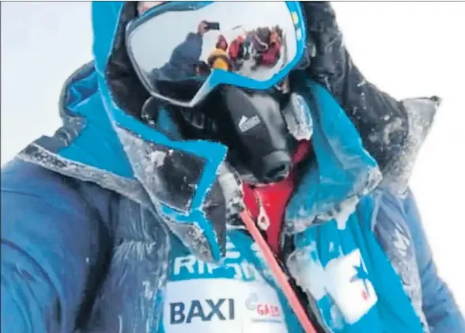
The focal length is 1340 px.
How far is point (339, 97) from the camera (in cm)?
151.3
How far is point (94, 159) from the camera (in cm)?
135.0
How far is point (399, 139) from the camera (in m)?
1.503
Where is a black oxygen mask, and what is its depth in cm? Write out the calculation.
Position in the image: (258, 133)
Edge pixels: (235, 87), (281, 179)
Size in the image = sqrt((281 - 235)^2 + (179 - 87)^2) = 103 px
Real size: about 11.0 cm
Distance from the camera = focal length * real size / size in the image = 1340 * 11.0 / 103 = 143.1 cm
